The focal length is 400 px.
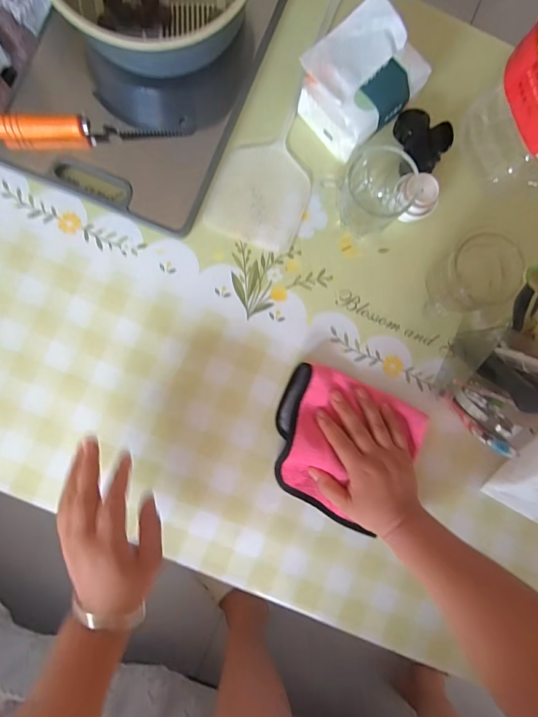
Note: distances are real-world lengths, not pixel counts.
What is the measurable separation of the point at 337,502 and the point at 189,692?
63.1 cm

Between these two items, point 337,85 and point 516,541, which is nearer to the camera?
point 337,85

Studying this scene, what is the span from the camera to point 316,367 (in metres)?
0.461

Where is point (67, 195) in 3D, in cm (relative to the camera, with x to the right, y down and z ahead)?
(-24.0, -19.4, 47.1)

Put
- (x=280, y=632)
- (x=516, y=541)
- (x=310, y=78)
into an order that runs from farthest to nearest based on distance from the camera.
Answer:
(x=280, y=632) → (x=516, y=541) → (x=310, y=78)

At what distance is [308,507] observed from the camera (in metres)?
0.473

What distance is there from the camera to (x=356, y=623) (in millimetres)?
481

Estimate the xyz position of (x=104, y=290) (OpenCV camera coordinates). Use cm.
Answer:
(-19.5, -8.0, 47.1)

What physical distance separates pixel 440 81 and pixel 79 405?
0.610 metres

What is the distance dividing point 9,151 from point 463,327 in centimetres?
57.9

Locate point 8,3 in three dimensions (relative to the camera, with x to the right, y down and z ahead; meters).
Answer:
(-0.450, -0.613, 0.675)

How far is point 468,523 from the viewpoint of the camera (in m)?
0.485

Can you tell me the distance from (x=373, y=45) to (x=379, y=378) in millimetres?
376

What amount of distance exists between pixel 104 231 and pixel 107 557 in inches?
13.79

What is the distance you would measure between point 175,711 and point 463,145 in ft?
3.392

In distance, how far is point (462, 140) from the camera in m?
0.487

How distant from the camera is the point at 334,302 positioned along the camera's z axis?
19.28 inches

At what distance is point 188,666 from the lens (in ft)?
3.159

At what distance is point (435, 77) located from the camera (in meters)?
0.509

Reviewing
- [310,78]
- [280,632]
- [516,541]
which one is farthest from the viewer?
[280,632]

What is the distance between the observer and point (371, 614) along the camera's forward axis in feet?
1.582

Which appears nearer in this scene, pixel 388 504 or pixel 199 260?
pixel 388 504

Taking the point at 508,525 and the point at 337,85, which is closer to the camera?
the point at 337,85
